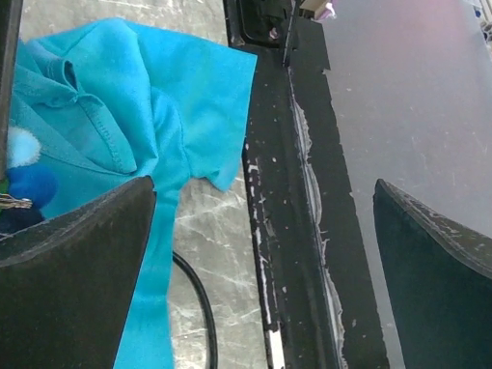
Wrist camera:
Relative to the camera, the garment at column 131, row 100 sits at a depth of 29.1 centimeters.
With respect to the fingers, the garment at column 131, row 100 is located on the left.
